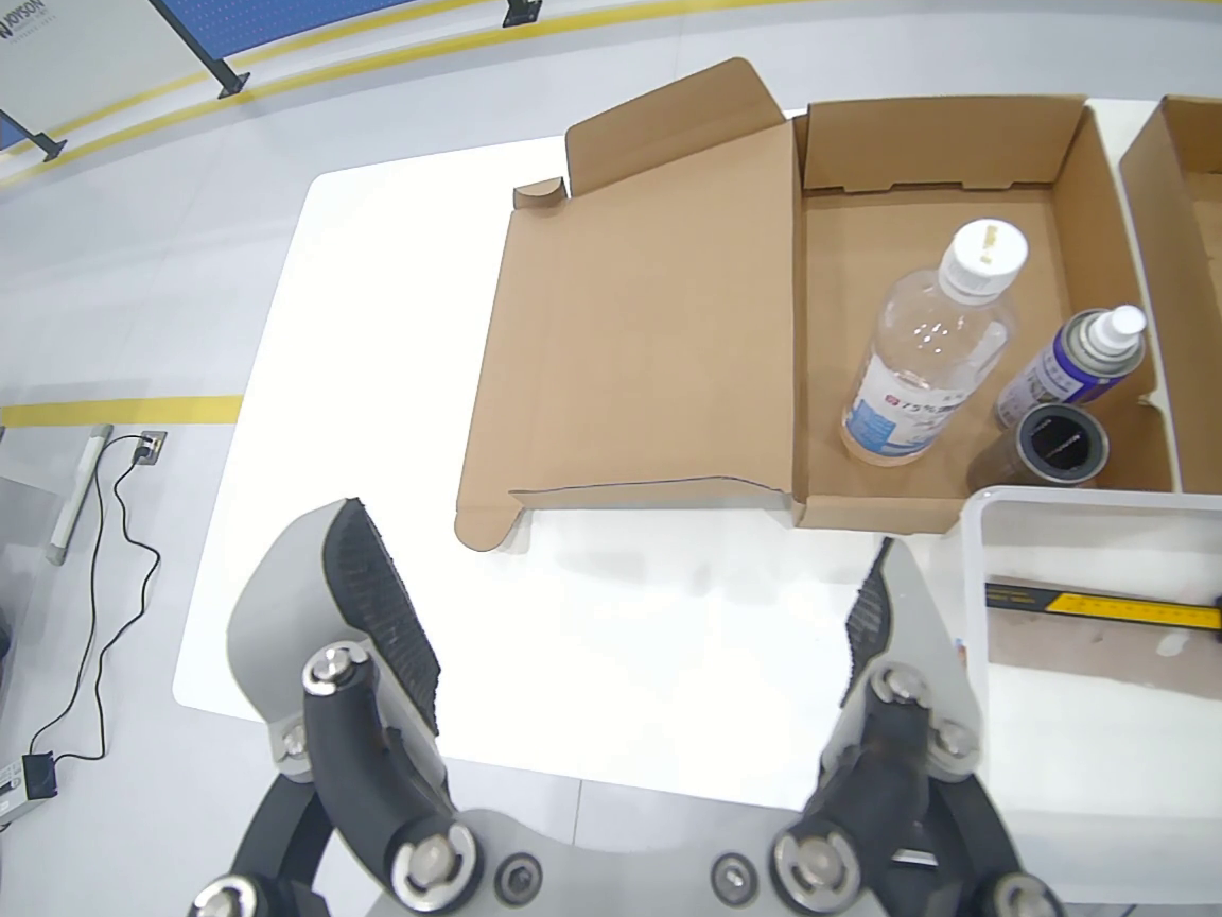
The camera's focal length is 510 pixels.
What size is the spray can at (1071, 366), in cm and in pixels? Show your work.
True span ~ 10.6 cm
Opposite edges: (999, 421), (1143, 314)
Apparent span = sqrt((1143 - 999)**2 + (421 - 314)**2) = 179 px
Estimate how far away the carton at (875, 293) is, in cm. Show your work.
True span ~ 49.1 cm
Opposite edges: (493, 309), (1137, 283)
Apparent span = sqrt((1137 - 493)**2 + (309 - 283)**2) = 645 px
Depth = focal length * true span / apparent span = 510 * 49.1 / 645 = 38.8 cm
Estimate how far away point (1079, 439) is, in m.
0.29
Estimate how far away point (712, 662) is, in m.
0.36
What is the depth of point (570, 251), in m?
0.45
